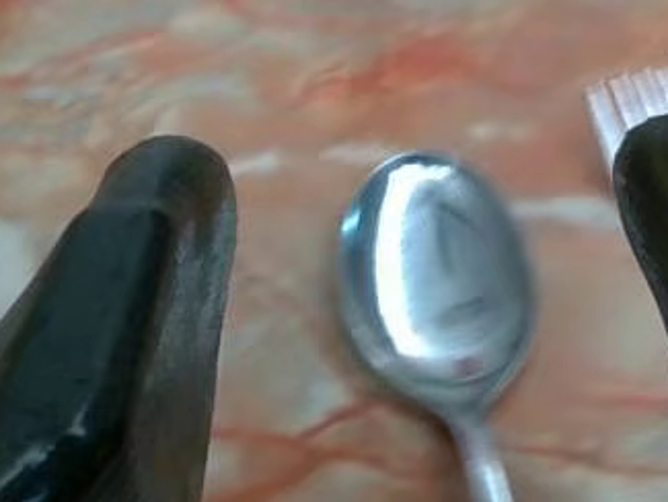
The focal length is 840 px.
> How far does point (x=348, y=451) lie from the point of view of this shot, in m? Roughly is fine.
roughly 0.16 m
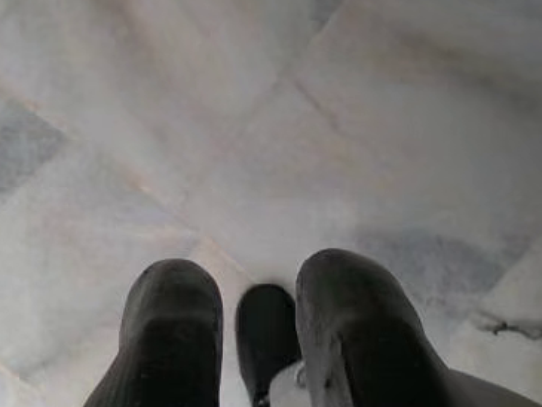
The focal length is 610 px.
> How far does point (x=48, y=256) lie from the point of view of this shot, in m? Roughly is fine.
roughly 0.64 m
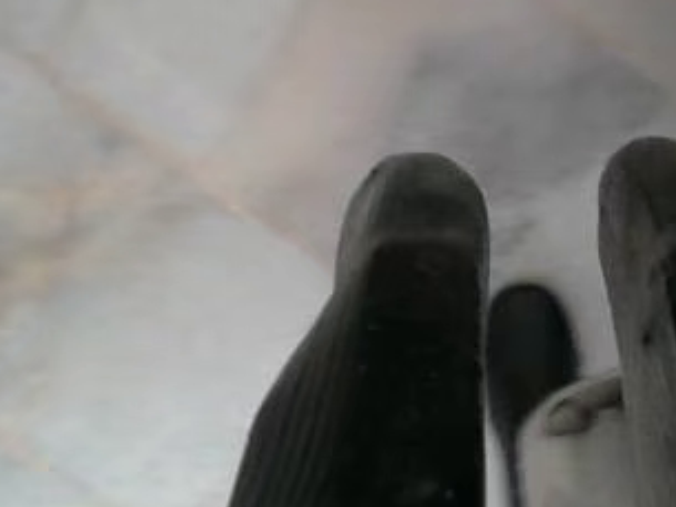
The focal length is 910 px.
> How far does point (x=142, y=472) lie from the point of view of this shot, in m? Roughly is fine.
roughly 0.70 m
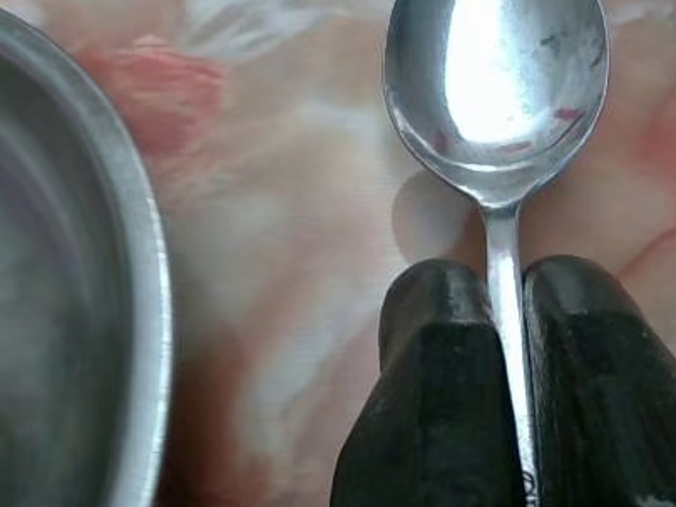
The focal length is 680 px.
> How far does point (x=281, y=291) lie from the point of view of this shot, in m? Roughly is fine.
roughly 0.13 m
